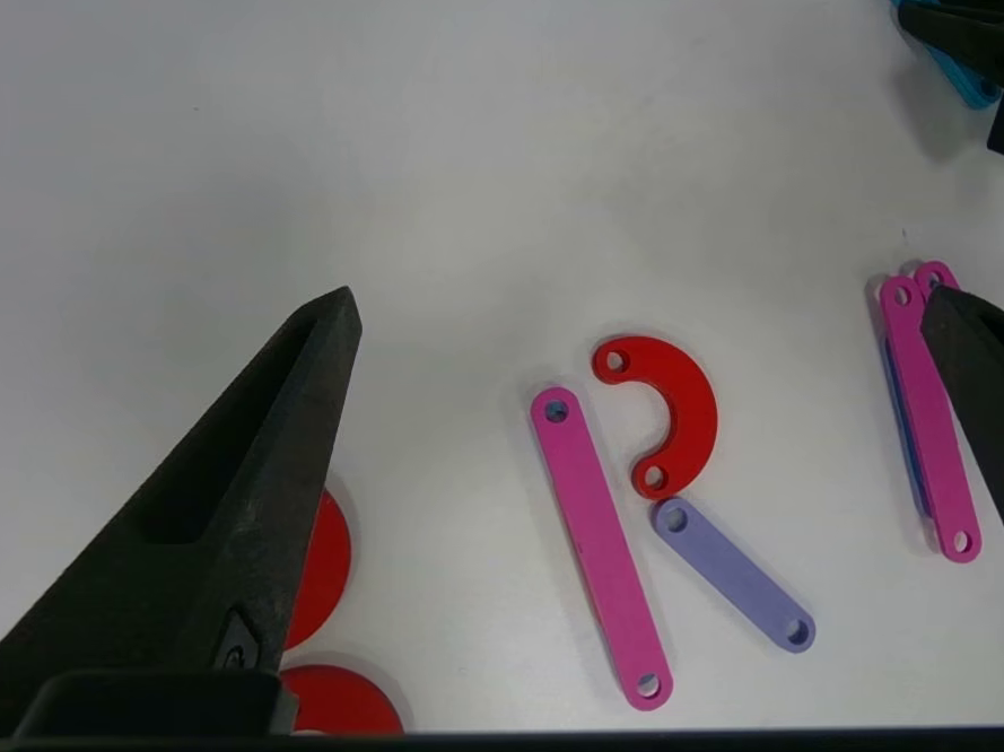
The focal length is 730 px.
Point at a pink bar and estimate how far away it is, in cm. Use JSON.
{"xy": [565, 439], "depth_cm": 29.0}
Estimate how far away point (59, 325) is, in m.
0.267
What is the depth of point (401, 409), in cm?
28.8
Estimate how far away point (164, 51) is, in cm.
29.0
